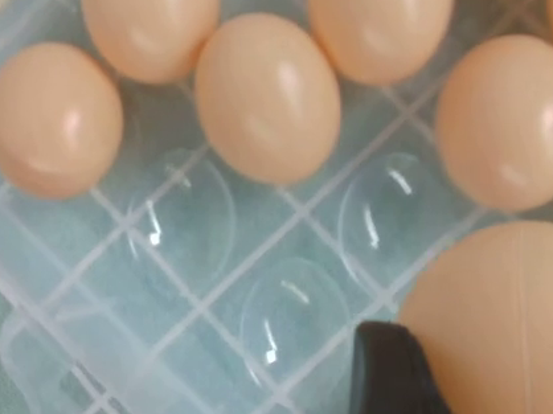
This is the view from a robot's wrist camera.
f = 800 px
* **camera range to the egg box at (90, 353) (cm):** 27.2
* **the spot at (290, 328) to the spot at (97, 52) dist (cm):** 11.3
* **the spot at (238, 384) depth from viewpoint (cm):** 27.2
